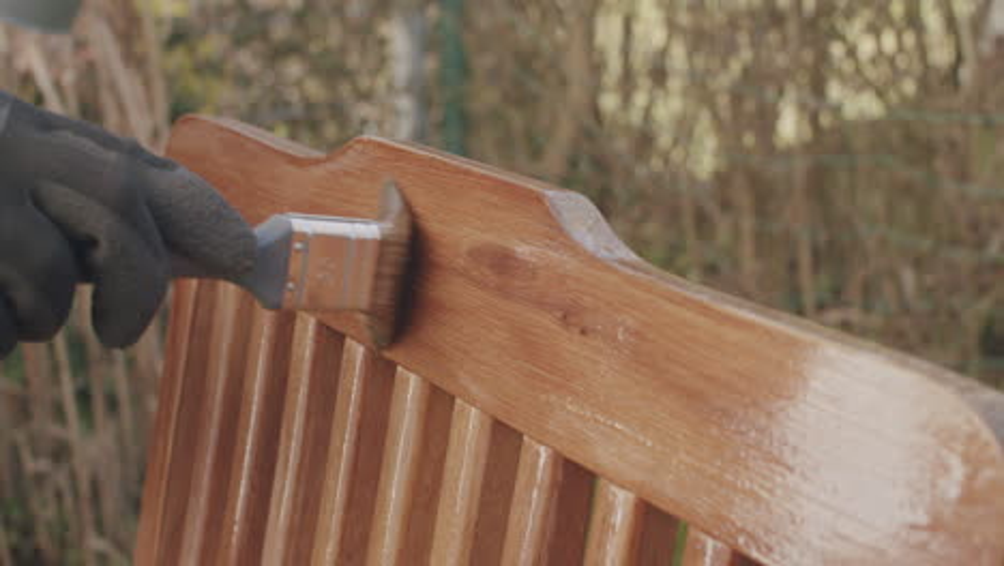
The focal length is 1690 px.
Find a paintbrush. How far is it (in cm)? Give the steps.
Location: (331, 264)
Edges: (172, 271), (406, 262)
Size in the image = √((406 − 172)² + (271 − 262)²) = 234 px
True size ≈ 12.4 cm
Distance = focal length × true size ÷ size in the image = 1690 × 12.4 ÷ 234 = 89.6 cm
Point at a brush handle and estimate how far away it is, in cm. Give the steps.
Location: (262, 269)
Edges: (172, 277), (290, 256)
Size in the image = √((290 − 172)² + (277 − 256)²) = 120 px
True size ≈ 6.3 cm
Distance = focal length × true size ÷ size in the image = 1690 × 6.3 ÷ 120 = 88.7 cm
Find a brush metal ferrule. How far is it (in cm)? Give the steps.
Location: (331, 264)
Edges: (303, 309), (357, 219)
Size in the image = √((357 − 303)² + (309 − 219)²) = 105 px
True size ≈ 5.6 cm
Distance = focal length × true size ÷ size in the image = 1690 × 5.6 ÷ 105 = 90.1 cm
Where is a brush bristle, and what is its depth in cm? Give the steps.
Location: (389, 266)
Edges: (380, 346), (395, 185)
Size in the image = √((395 − 380)² + (346 − 185)²) = 162 px
True size ≈ 8.9 cm
Distance = focal length × true size ÷ size in the image = 1690 × 8.9 ÷ 162 = 92.8 cm
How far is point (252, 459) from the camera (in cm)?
108.0
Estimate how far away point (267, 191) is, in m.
1.085
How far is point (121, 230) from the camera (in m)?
0.798
